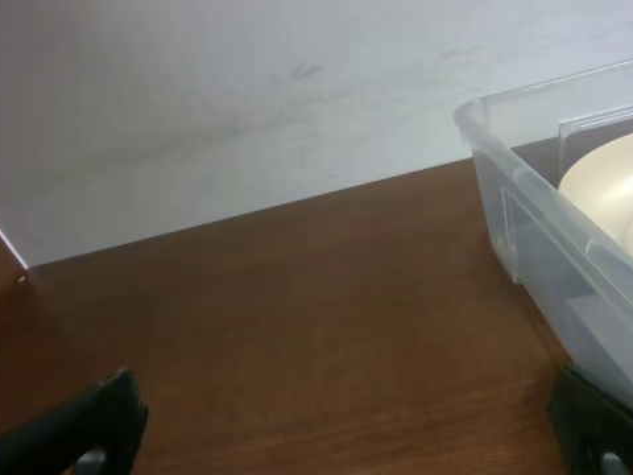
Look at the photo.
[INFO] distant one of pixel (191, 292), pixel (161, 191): Pixel (161, 191).
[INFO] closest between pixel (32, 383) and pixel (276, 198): Pixel (32, 383).
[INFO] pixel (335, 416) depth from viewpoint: 0.30 meters.
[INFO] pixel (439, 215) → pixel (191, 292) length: 0.30 meters.
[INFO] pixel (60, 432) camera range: 0.07 meters.
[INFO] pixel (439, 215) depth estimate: 0.49 meters.
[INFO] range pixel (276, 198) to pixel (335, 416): 0.40 meters.
